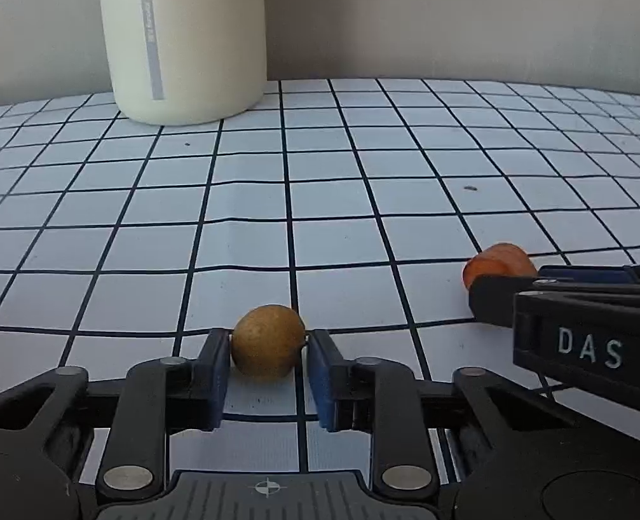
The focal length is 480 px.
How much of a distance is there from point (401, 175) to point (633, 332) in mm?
227

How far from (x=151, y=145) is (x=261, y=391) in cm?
23.0

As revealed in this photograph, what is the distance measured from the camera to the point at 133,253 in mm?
227

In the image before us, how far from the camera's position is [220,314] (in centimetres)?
19.7

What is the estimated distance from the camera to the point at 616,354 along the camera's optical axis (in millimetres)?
83

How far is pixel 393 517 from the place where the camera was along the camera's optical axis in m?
0.056

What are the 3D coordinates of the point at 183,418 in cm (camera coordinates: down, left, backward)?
(3.5, 2.9, -9.7)

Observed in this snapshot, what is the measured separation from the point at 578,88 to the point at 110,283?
1.716 ft

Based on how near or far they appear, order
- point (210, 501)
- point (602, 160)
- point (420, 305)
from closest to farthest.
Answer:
point (210, 501), point (420, 305), point (602, 160)

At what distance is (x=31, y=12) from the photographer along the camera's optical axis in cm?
39.0

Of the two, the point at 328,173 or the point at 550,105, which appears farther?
the point at 550,105

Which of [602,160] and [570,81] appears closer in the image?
[602,160]

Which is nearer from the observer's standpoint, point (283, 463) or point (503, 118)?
point (283, 463)

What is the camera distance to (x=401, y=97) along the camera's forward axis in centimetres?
40.5

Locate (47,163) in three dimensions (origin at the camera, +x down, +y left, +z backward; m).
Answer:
(-0.069, 0.200, -0.304)

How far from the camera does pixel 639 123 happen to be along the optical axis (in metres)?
0.401

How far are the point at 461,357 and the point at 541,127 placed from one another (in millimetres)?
277

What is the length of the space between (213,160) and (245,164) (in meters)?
0.023

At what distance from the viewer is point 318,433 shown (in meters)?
0.154

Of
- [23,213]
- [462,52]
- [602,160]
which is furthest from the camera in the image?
[462,52]

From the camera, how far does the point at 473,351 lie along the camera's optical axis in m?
0.185

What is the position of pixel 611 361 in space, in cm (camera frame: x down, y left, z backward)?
(2.2, -6.1, -8.4)

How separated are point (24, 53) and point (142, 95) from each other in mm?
233
